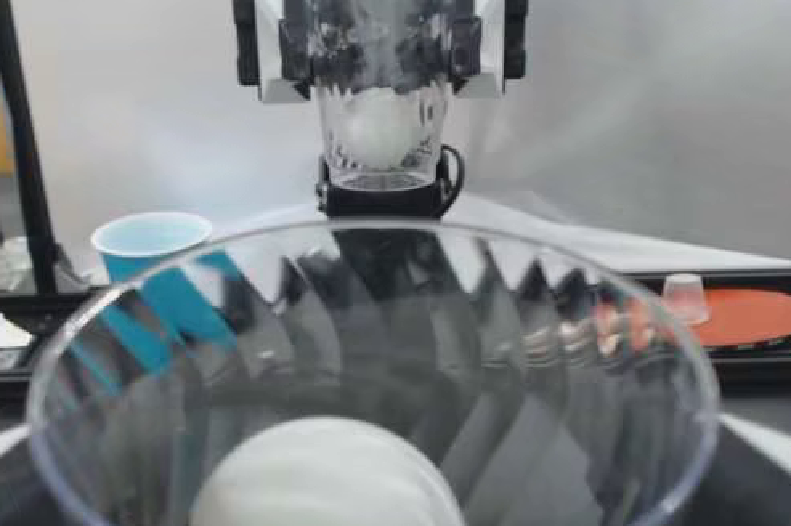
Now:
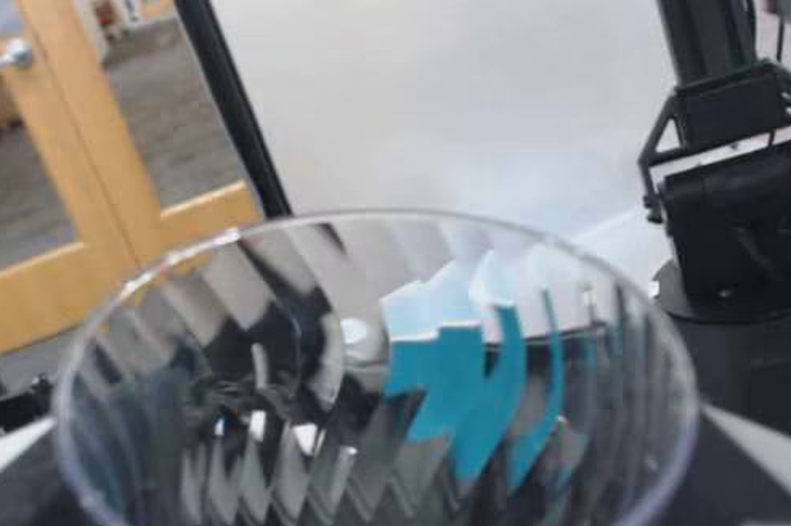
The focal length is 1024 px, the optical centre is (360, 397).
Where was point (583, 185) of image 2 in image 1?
[269, 174]
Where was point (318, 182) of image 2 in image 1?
[57, 120]
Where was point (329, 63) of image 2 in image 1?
[86, 26]
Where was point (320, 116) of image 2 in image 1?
[69, 66]
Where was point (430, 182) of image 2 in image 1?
[149, 142]
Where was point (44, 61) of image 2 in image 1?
out of view
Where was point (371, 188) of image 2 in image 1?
[100, 136]
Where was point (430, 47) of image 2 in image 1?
[170, 35]
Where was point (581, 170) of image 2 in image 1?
[269, 162]
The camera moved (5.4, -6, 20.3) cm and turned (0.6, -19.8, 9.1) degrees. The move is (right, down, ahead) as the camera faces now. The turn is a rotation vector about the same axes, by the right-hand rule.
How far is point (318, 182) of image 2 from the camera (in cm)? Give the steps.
In image 1: (57, 120)
Lens distortion: small
Corrected for the turn = (57, 120) rotated by (-0.6, 19.8, -9.1) degrees = (381, 165)
Disparity in x = 381 - 318 = 63 px
Pixels from centre = 381 - 360 = 21 px
Depth = (focal length * move right - pixels from centre * move ahead) / disparity = (1024 * 5.4 - 21 * 20.3) / 63 = (5529.6 - 426.3) / 63 = 5103.3 / 63 = 81.0 cm
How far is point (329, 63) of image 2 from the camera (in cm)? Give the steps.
In image 1: (86, 26)
Lens distortion: small
Corrected for the turn = (86, 26) rotated by (-0.6, 19.8, -9.1) degrees = (393, 71)
Disparity in x = 393 - 329 = 64 px
Pixels from centre = 393 - 360 = 33 px
Depth = (focal length * move right - pixels from centre * move ahead) / disparity = (1024 * 5.4 - 33 * 20.3) / 64 = (5529.6 - 669.9) / 64 = 4859.7 / 64 = 75.9 cm
